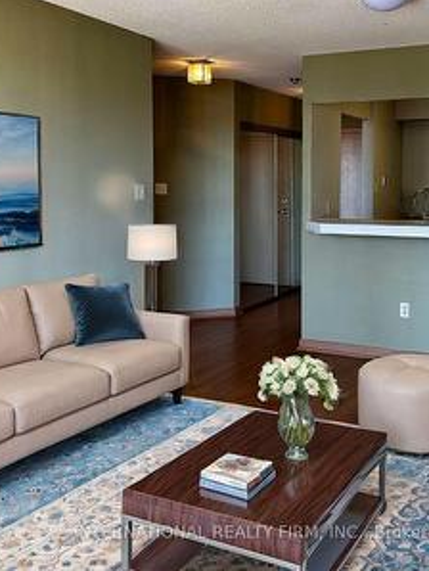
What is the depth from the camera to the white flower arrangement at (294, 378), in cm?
252.9
